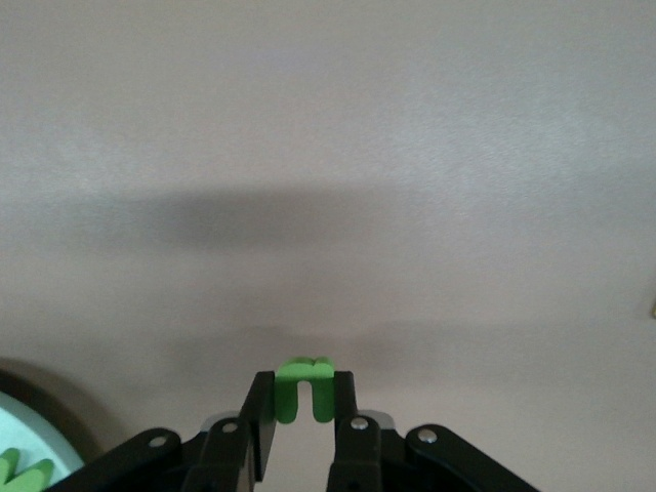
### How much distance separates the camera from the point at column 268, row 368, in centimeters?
21.8cm from the camera.

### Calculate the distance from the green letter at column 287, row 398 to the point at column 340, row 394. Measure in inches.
My estimate is 0.9in.

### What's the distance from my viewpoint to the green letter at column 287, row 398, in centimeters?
The green letter at column 287, row 398 sits about 14.7cm away.

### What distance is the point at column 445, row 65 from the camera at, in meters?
I'd estimate 0.189m.

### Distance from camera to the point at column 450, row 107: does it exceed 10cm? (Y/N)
Y.

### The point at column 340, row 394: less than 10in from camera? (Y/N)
Y.

